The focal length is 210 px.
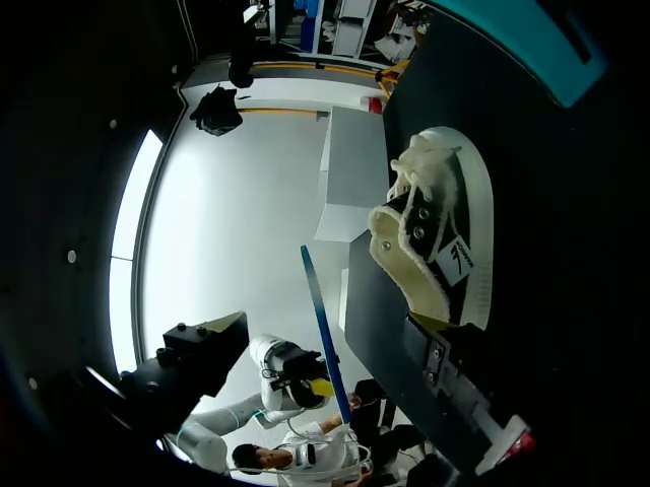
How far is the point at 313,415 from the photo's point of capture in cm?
142.5

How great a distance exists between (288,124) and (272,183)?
660 mm

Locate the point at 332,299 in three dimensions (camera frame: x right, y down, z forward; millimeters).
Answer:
(46, 459, 1637)

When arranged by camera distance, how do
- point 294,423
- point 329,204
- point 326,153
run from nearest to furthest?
point 329,204 < point 326,153 < point 294,423

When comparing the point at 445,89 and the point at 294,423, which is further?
the point at 294,423

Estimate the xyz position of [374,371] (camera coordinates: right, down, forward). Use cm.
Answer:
(11.1, 30.5, 42.4)

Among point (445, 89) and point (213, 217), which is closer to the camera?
point (445, 89)

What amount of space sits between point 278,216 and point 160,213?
1.20 meters

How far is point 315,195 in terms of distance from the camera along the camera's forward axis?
68.80 inches

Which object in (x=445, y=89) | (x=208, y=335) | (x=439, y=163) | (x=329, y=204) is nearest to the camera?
(x=208, y=335)

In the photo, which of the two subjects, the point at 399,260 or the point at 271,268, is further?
the point at 271,268

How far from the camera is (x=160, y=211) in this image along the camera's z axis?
1574mm

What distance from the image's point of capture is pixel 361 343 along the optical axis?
0.55 metres

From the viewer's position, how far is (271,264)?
1622 mm

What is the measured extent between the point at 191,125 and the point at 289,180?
1399 millimetres

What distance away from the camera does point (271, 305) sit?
1.57m

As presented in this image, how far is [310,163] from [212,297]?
140.8cm

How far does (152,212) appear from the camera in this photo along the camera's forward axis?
155.9 cm

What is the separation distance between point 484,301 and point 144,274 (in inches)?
90.61

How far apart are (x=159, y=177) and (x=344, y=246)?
1.98m

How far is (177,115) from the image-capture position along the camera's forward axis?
1699mm

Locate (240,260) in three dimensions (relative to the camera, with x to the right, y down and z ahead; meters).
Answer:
(-0.686, 0.149, 1.597)

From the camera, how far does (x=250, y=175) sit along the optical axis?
1718 millimetres
